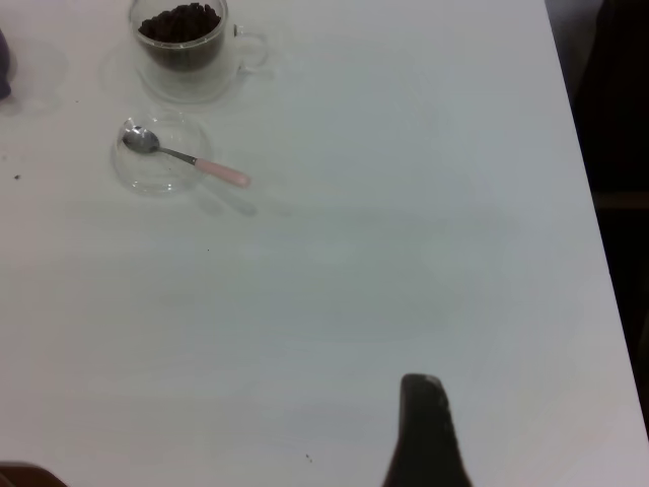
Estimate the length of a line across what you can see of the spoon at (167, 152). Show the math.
Real span ≈ 12.2 cm
Endpoints: (124, 133), (243, 187)
Apparent span = √((243 - 124)² + (187 - 133)²) = 131 px
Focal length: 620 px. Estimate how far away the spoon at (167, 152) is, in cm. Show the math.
Distance from the camera = focal length · real span / apparent span = 620 · 12.2 / 131 = 57.7 cm
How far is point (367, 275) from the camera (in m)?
0.515
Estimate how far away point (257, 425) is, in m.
0.452
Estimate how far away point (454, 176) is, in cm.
56.8
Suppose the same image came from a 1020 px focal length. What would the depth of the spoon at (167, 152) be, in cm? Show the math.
Distance from the camera = focal length · real span / apparent span = 1020 · 12.2 / 131 = 95.0 cm
